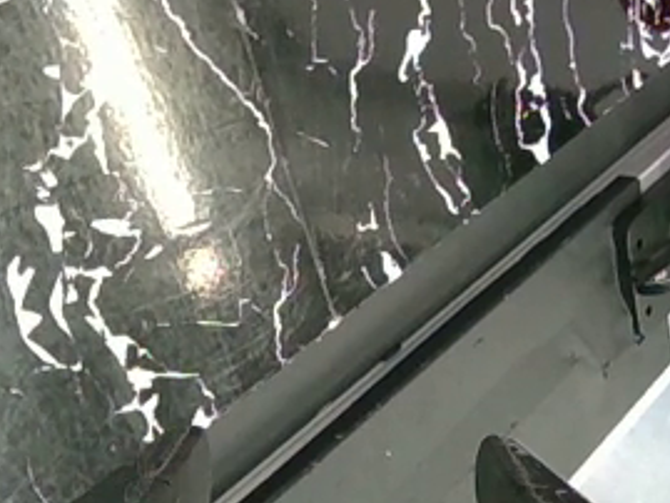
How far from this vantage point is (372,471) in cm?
38.5

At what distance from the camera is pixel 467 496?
42.9cm

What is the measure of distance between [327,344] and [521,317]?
11.5 centimetres

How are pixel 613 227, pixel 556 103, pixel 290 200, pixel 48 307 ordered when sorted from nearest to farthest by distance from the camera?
pixel 48 307 → pixel 290 200 → pixel 556 103 → pixel 613 227

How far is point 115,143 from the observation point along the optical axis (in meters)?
0.291

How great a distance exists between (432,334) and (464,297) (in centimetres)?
2.5

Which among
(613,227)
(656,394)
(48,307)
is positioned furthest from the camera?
(656,394)

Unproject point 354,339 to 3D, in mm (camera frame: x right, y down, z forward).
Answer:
(8, 35, 382)

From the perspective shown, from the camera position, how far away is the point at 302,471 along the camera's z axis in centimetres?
36.1

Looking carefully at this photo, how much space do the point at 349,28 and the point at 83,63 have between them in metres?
0.106

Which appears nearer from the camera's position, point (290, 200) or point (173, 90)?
point (173, 90)

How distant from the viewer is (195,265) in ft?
1.035

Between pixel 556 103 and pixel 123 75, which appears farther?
pixel 556 103

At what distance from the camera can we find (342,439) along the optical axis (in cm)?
37.3

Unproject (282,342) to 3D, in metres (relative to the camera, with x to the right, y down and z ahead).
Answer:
(-0.019, 0.033, 0.347)

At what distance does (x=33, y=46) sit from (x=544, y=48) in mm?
238

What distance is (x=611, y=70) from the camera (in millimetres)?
469

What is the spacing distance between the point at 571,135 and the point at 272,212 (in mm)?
180

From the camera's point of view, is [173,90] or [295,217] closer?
[173,90]

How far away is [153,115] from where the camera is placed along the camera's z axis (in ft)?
0.980

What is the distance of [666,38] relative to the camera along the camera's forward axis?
1.652 ft

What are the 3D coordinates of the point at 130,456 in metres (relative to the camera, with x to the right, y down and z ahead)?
(-0.065, 0.066, 0.307)

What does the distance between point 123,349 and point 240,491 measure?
7.8 cm
